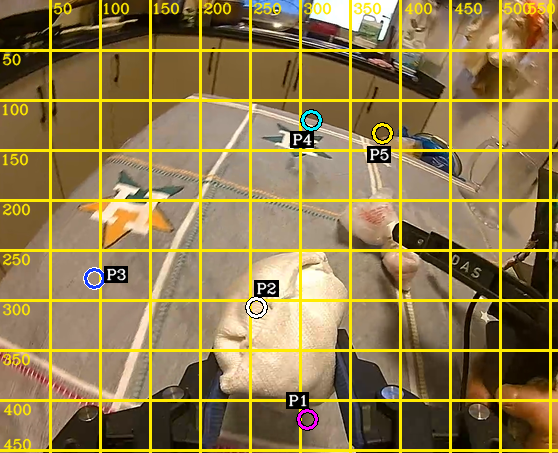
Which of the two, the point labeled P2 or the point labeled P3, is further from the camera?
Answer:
the point labeled P3
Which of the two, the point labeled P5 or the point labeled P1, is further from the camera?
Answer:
the point labeled P5
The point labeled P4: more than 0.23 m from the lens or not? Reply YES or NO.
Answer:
YES
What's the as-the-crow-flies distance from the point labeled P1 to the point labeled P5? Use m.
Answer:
~1.473 m
